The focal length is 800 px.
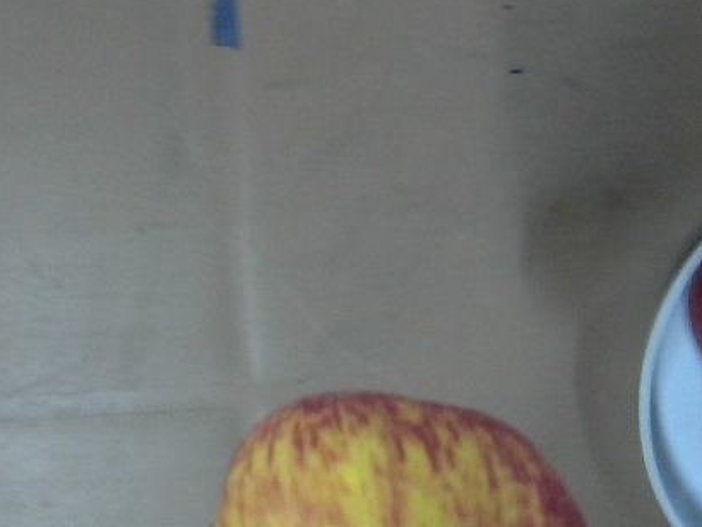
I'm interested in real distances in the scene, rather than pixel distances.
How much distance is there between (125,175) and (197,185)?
2.7cm

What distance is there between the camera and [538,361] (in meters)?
0.319

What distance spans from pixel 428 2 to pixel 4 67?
160 millimetres

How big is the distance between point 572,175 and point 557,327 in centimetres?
6.0

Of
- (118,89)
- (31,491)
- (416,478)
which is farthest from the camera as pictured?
(31,491)

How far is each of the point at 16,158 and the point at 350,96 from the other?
0.419ft

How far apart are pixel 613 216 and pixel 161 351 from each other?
0.601 feet

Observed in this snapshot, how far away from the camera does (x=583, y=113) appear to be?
304 millimetres

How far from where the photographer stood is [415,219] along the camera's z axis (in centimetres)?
30.7

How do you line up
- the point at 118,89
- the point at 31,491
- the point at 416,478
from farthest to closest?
the point at 31,491
the point at 118,89
the point at 416,478

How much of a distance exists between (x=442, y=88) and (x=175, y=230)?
115mm

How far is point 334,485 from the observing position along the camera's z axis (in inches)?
4.08

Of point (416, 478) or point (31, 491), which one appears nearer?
point (416, 478)

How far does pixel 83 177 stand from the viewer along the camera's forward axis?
0.297 meters

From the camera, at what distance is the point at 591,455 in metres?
0.326

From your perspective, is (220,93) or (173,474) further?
(173,474)

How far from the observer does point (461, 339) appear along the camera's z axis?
31.5cm

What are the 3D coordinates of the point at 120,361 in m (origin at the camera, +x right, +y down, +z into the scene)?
(-0.090, 0.038, 0.309)

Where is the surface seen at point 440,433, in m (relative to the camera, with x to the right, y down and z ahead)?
(0.013, 0.024, 0.114)

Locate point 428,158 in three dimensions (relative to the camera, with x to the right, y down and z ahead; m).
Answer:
(0.030, -0.040, 0.304)

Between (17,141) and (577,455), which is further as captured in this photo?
(577,455)

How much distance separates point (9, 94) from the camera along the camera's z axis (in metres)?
0.291

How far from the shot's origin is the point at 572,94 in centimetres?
30.3
